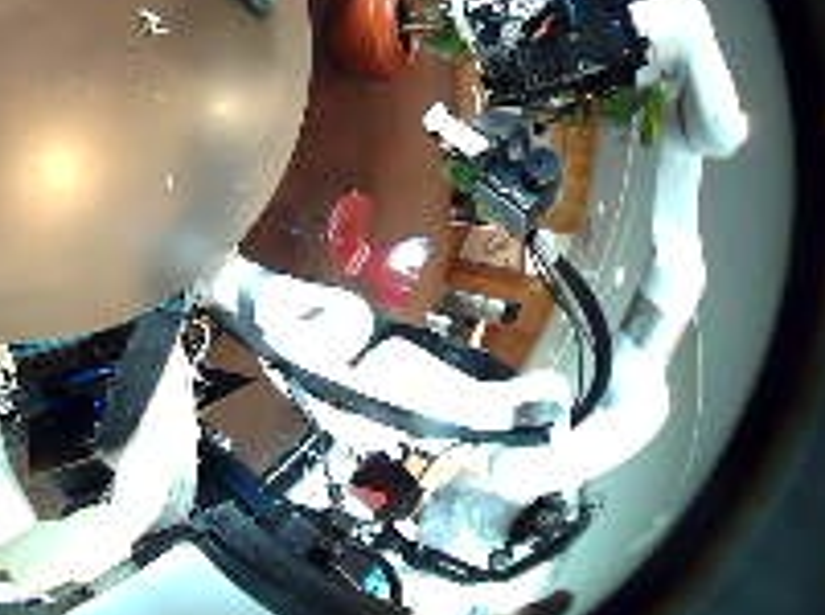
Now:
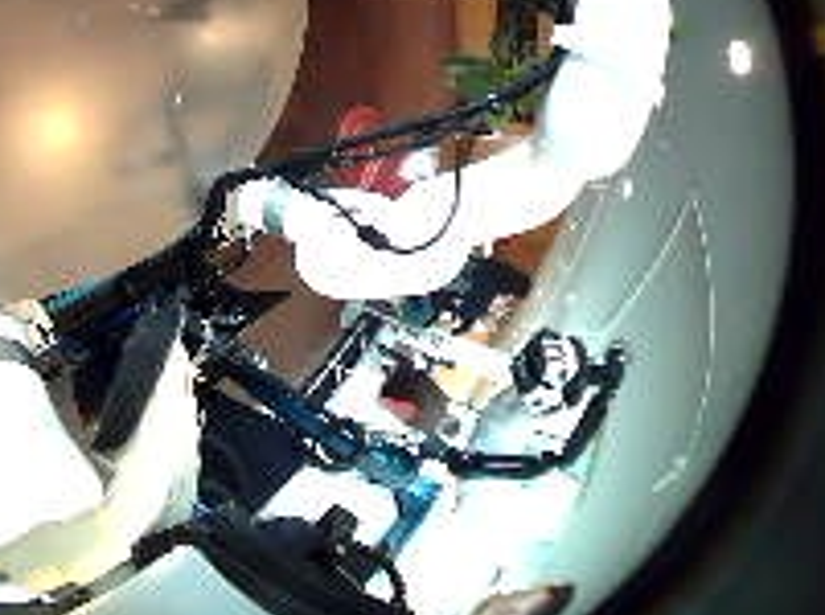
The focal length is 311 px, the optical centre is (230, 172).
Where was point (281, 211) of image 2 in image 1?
[256, 297]
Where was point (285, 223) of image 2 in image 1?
[257, 310]
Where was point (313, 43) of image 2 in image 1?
[315, 127]
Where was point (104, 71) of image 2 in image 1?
[106, 145]
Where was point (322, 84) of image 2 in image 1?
[319, 167]
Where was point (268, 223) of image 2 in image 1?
[242, 305]
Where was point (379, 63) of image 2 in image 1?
[378, 151]
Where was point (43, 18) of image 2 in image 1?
[57, 87]
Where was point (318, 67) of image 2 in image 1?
[317, 151]
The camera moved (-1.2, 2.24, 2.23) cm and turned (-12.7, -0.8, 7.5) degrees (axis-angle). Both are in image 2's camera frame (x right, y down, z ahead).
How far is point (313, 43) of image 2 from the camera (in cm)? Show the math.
In image 1: (315, 127)
Lens distortion: too large to triangulate
Depth by eye ≈ 177.0 cm
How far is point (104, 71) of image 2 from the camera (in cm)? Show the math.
In image 1: (106, 145)
Lens distortion: too large to triangulate
Depth by eye ≈ 33.0 cm
